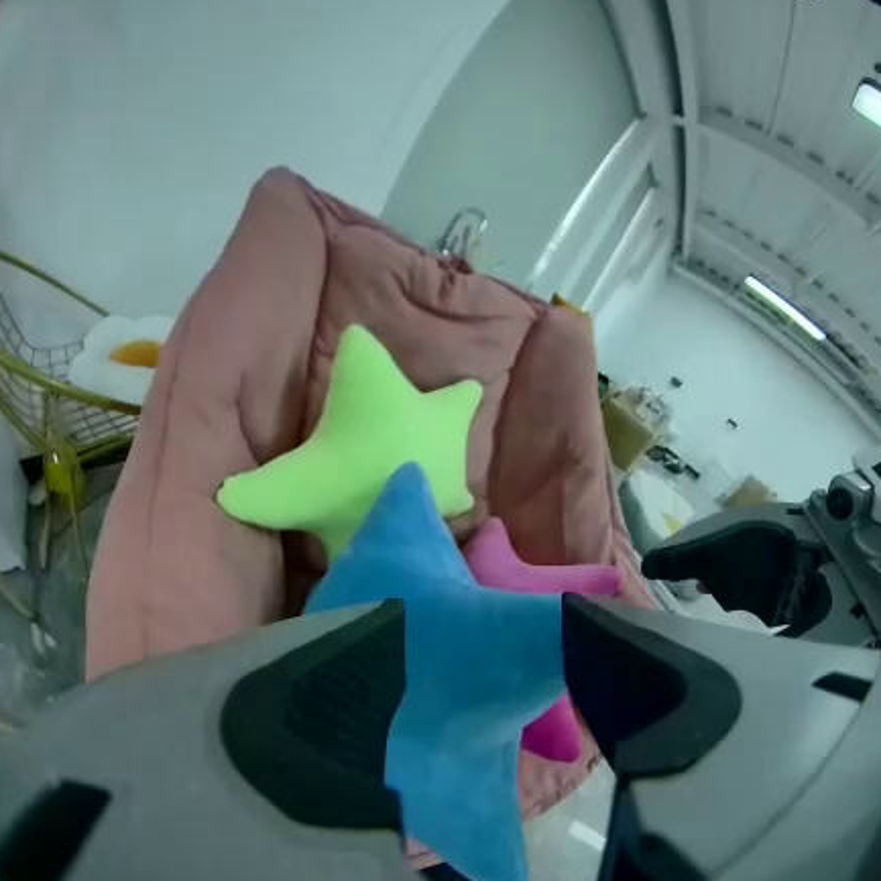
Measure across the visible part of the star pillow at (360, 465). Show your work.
Actual size ≈ 21.2 cm
Edges: (323, 542), (404, 376)
Apparent size = √((404 − 323)² + (542 − 376)²) = 185 px
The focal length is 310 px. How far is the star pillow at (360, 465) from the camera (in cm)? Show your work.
Depth = focal length × actual size / apparent size = 310 × 21.2 / 185 = 35.5 cm
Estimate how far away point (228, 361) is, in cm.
24.5
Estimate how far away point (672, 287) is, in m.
3.920
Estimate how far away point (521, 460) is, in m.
0.539
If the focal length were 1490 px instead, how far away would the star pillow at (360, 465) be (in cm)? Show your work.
Depth = focal length × actual size / apparent size = 1490 × 21.2 / 185 = 170.7 cm
